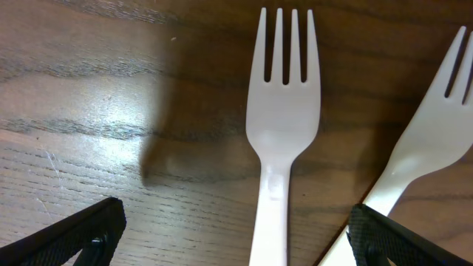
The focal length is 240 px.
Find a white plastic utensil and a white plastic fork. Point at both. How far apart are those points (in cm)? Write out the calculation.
White plastic utensil: pixel (283, 108), depth ≈ 8.5 cm
White plastic fork: pixel (436, 140), depth ≈ 8.7 cm
Gap in the image plane ≈ 5.8 cm
Depth gap = 8.7 − 8.5 = 0.2 cm
Straight-line distance = √(gap in the image plane² + depth gap²) = √(5.8² + 0.2²) = 5.8 cm
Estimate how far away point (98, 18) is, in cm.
8.2
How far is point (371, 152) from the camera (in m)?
0.10
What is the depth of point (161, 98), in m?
0.09
